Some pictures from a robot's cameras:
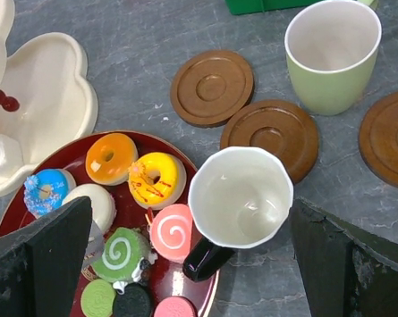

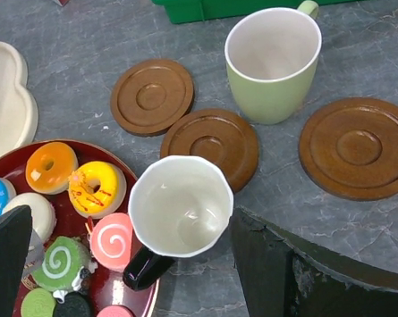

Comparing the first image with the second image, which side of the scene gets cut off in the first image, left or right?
Right
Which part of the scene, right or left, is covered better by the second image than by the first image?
Right
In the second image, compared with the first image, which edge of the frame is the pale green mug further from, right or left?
Right
